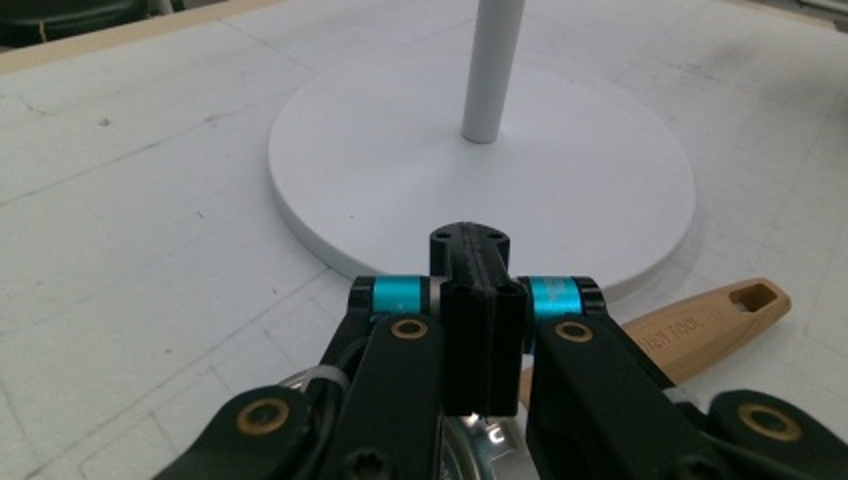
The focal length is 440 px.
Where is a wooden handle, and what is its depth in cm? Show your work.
Position in the image: (699, 329)
Edge pixels: (698, 297), (726, 354)
Size in pixels = √((726 − 698)² + (354 − 297)²) = 64 px
True size ≈ 2.0 cm
Depth = focal length × true size / size in pixels = 440 × 2.0 / 64 = 13.8 cm
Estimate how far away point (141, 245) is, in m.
0.172
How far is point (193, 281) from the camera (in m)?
0.162
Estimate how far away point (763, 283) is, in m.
0.158
